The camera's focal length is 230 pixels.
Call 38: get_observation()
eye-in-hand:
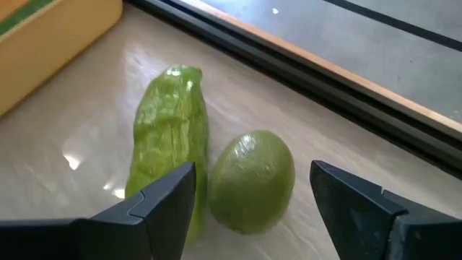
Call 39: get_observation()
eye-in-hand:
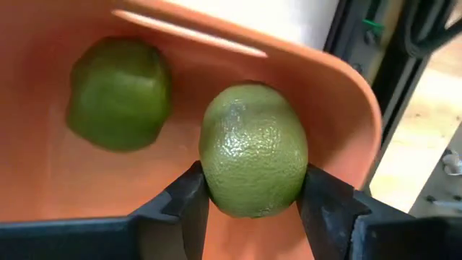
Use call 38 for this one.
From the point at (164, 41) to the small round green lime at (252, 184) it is 177 millimeters.
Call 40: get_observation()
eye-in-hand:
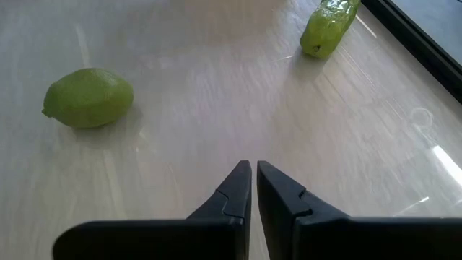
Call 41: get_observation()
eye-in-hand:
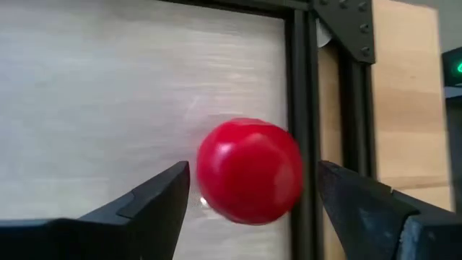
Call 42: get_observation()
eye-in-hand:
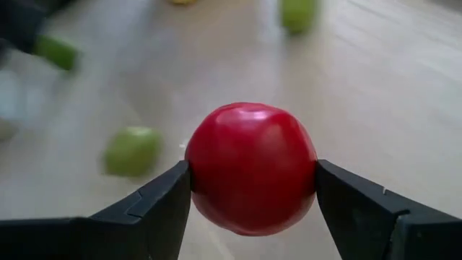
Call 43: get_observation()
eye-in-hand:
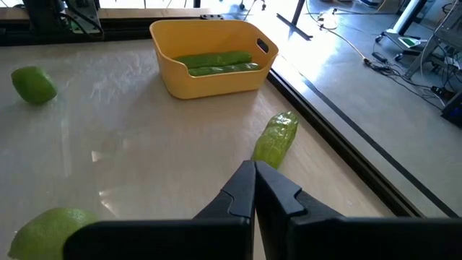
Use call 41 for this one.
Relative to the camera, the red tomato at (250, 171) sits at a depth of 130 millimeters.
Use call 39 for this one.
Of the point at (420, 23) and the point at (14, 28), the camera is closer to the point at (14, 28).
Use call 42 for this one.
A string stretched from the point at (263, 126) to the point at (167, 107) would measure 201 millimeters.
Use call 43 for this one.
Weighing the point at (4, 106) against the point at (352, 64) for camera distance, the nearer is the point at (4, 106).
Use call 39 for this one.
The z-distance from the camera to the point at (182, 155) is 161 millimeters.
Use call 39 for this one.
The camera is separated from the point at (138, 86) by 97 millimeters.
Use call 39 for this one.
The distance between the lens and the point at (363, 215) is 60 millimeters.
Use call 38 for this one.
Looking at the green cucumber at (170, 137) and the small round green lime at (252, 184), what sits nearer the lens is the small round green lime.
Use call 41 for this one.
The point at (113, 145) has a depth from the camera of 165 millimeters.
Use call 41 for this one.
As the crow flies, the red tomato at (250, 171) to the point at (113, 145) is 101 millimeters.
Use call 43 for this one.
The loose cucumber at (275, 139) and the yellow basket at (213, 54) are 233 millimeters apart.
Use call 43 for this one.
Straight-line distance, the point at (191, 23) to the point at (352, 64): 2746 millimeters.
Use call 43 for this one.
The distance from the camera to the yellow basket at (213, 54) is 449 millimeters.
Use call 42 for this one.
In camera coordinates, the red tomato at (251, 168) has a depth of 95 millimeters.
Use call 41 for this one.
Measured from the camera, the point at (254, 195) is 130 millimeters away.
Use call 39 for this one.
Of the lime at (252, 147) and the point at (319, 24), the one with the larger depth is the point at (319, 24).
